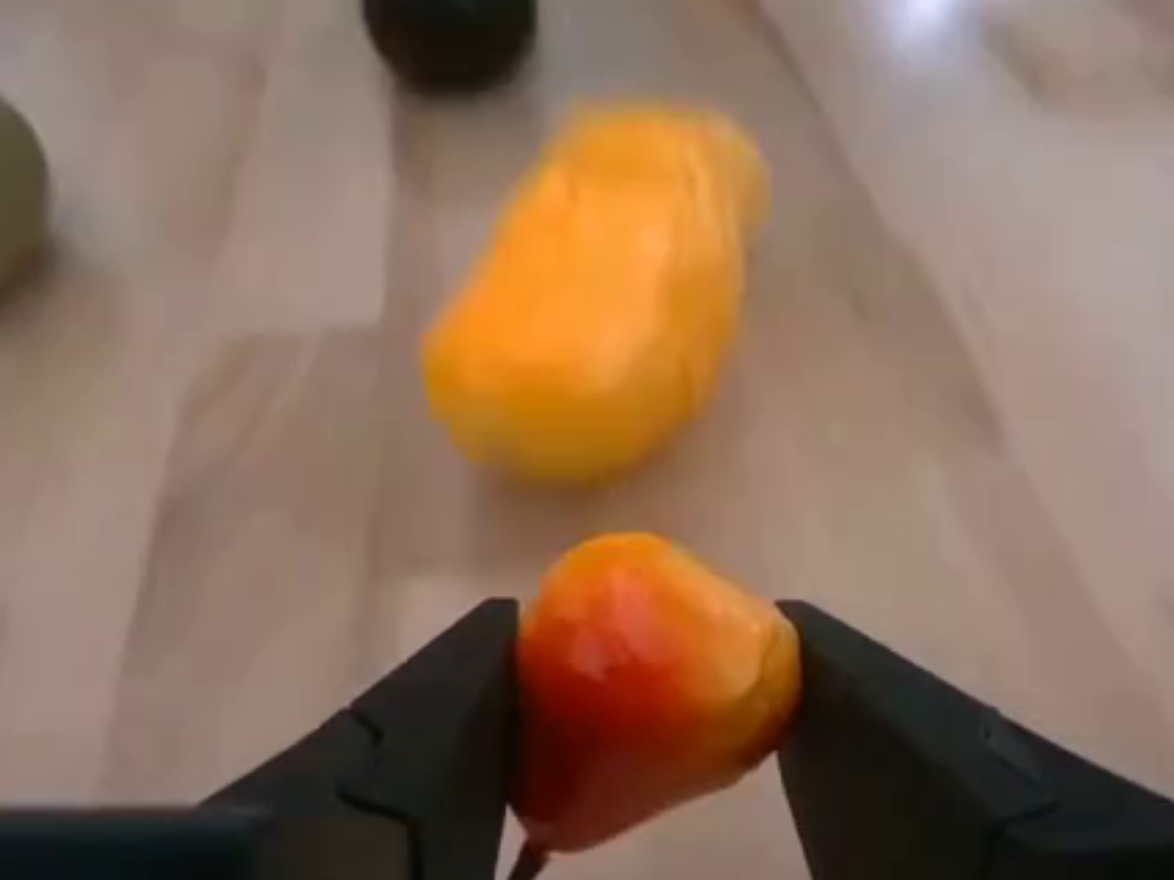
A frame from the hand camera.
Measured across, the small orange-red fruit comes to 2.8 cm.
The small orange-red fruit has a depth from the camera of 8.3 cm.
